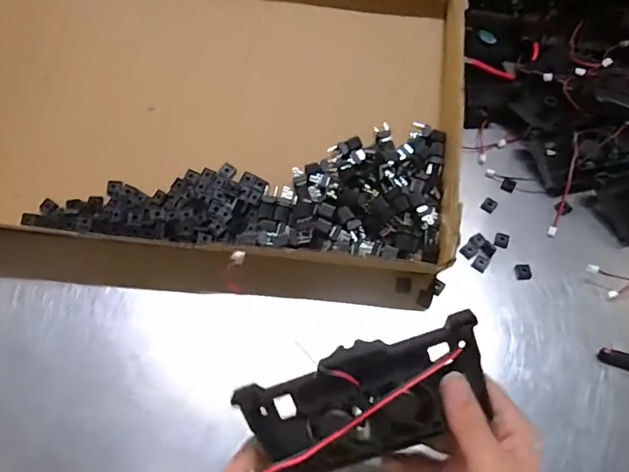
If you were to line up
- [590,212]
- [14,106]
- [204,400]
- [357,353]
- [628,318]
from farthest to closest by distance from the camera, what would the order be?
1. [14,106]
2. [590,212]
3. [628,318]
4. [204,400]
5. [357,353]

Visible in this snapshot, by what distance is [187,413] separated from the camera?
1.297 feet

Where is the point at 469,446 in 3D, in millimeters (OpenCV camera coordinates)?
(87, 118, 280)

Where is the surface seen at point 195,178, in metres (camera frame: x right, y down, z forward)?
(-0.115, -0.055, 0.486)

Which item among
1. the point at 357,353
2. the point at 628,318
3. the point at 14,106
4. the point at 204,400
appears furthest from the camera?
the point at 14,106

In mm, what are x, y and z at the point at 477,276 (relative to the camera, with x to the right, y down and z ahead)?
(151, 38, 459)

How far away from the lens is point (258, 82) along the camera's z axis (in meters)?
0.618

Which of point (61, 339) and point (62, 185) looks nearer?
point (61, 339)

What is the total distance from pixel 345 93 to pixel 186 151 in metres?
0.209

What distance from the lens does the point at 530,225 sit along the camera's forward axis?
19.15 inches

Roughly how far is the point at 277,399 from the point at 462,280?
0.711 ft

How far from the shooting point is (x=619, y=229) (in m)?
0.484

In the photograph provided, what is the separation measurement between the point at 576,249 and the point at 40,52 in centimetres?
59.0

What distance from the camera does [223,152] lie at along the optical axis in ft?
2.095

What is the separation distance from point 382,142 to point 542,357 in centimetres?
23.7

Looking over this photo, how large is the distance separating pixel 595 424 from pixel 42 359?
1.483ft

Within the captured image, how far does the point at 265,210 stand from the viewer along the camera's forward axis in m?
0.468

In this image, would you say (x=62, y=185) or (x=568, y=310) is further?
(x=62, y=185)

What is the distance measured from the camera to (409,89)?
56.9cm

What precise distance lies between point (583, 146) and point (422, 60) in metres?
0.193

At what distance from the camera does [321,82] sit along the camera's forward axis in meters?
0.607

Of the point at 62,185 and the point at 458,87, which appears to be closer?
the point at 458,87

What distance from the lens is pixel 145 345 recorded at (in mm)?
427
